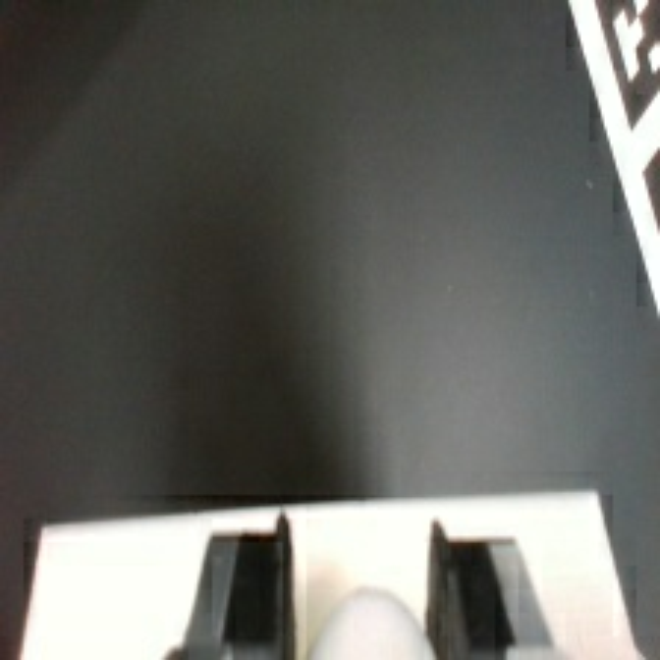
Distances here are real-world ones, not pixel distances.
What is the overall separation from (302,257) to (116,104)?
0.255ft

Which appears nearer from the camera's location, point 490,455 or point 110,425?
point 110,425

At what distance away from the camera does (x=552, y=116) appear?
0.707 feet

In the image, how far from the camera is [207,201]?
0.186m

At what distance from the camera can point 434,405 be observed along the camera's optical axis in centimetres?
21.7

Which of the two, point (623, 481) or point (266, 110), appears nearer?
point (266, 110)

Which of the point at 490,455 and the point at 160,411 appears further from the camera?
the point at 490,455

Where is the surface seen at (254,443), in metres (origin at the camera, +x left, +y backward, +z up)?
(0.034, -0.200, -0.029)

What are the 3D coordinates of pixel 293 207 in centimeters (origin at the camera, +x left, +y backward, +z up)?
(1.7, -19.4, 2.8)

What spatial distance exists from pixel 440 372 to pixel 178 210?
0.399ft

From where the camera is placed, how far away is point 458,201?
0.687 feet

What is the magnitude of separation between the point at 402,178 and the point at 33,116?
0.469 ft

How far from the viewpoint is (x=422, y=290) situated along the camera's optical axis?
210 mm

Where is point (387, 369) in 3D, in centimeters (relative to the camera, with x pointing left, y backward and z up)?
(-2.4, -21.0, -1.1)

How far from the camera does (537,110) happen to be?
21.4 cm

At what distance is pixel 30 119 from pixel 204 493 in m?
0.103

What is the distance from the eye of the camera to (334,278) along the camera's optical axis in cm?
20.1

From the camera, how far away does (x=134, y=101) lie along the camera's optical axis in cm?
17.7

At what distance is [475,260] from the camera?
0.703 ft

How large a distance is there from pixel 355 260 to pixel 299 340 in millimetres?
31

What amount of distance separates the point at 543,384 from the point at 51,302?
8.55 inches
